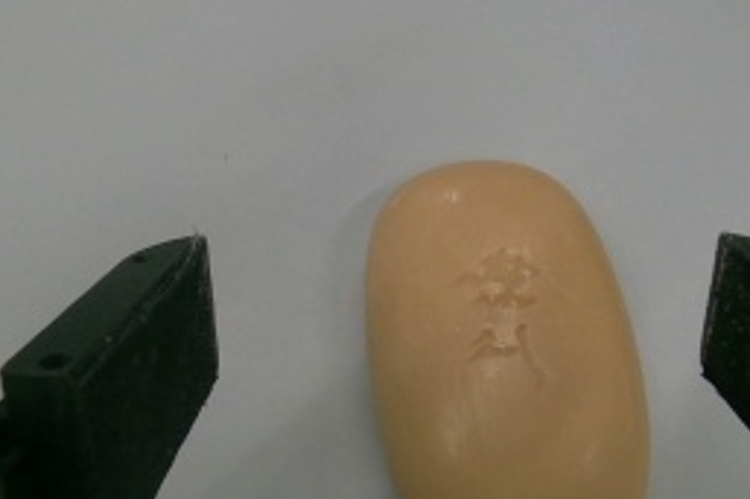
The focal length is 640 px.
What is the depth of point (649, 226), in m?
0.169
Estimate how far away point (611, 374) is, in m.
0.127
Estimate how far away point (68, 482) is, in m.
0.065
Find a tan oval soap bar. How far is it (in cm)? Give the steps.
Position in the image: (509, 377)
Edges: (374, 388), (632, 343)
Span in the image = sqrt((632 - 374)**2 + (388 - 343)**2) = 262 px
True span ~ 5.5 cm
Depth = focal length * true span / span in the image = 640 * 5.5 / 262 = 13.4 cm
